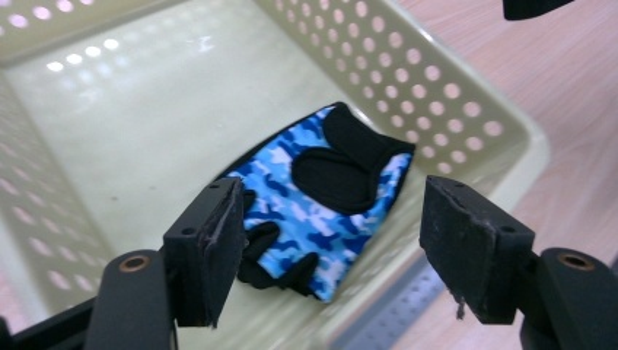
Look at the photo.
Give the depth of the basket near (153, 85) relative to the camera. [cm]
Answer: The depth is 23.0 centimetres.
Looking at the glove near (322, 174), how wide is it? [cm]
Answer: 9.1 centimetres wide.
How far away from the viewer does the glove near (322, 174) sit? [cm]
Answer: It's roughly 19.5 centimetres from the lens.
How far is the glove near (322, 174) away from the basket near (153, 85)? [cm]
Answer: 14.2 centimetres
